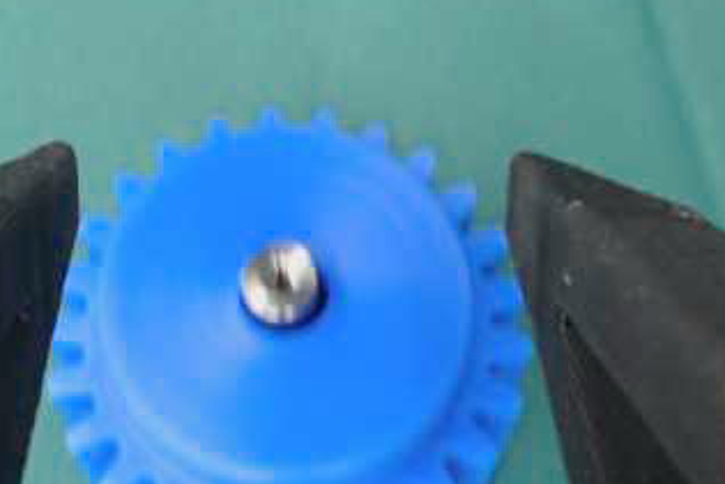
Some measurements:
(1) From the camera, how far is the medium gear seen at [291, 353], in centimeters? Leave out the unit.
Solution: 22.6
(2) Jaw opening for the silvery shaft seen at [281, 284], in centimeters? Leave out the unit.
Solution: 1.2
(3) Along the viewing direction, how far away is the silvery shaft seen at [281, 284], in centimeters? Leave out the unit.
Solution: 22.8
